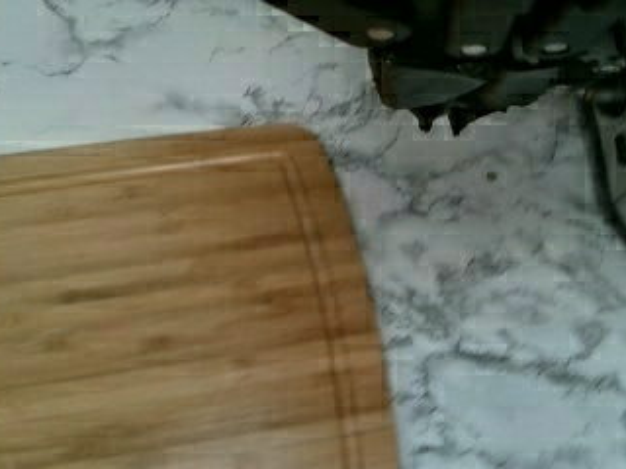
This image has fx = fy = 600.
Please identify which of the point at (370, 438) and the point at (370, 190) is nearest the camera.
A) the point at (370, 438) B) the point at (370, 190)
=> A
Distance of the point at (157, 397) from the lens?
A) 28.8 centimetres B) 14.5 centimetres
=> A
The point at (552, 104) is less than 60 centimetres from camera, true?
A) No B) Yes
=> B
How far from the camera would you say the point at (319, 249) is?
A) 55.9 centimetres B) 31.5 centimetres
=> B
